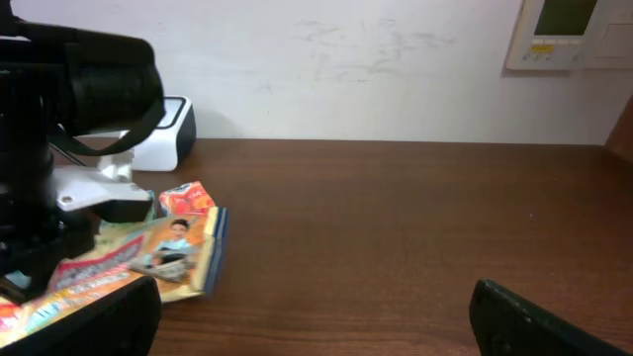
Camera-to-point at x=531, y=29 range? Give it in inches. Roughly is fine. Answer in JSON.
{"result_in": 21}
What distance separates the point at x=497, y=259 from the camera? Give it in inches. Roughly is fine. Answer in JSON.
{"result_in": 14}
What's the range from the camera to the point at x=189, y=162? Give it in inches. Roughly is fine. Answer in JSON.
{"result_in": 21}
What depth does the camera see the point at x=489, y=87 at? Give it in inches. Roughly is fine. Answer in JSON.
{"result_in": 23}
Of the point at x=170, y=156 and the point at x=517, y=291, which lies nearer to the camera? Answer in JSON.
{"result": "point at x=517, y=291"}
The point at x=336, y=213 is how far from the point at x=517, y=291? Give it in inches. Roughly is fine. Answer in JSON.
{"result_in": 8}
